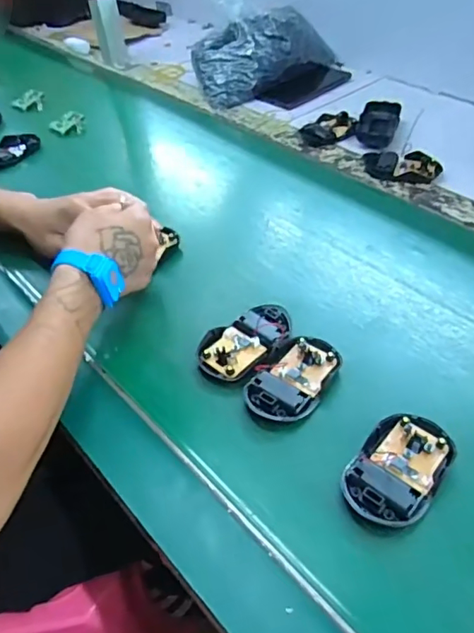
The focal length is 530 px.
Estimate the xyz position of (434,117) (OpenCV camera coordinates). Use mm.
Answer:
(318, -321, 859)

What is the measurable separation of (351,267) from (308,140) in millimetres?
282

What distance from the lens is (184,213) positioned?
675 millimetres

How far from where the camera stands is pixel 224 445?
1.423 ft

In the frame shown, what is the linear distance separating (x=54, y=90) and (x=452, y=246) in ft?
2.647

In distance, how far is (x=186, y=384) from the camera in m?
0.469

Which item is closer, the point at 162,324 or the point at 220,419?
the point at 220,419

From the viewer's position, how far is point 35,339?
400 mm

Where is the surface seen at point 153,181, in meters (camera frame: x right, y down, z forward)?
(-0.116, -0.188, 0.747)

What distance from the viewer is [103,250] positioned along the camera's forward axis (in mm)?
485

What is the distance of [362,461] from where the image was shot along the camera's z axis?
0.389 m

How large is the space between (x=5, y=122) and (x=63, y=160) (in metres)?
0.195

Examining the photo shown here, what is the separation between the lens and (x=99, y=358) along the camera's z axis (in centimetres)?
49.4

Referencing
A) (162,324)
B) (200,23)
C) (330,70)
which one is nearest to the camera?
(162,324)

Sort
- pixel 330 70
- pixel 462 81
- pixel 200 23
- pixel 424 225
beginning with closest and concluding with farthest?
pixel 424 225 < pixel 330 70 < pixel 462 81 < pixel 200 23

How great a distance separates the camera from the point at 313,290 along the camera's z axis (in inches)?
21.64

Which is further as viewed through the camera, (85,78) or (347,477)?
(85,78)

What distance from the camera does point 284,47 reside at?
869 mm

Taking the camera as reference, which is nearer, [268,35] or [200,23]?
[268,35]

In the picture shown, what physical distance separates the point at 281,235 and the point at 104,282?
23.8 centimetres

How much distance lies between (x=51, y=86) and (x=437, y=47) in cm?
80.0

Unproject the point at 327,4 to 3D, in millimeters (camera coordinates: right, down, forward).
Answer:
(213, -734, 1259)
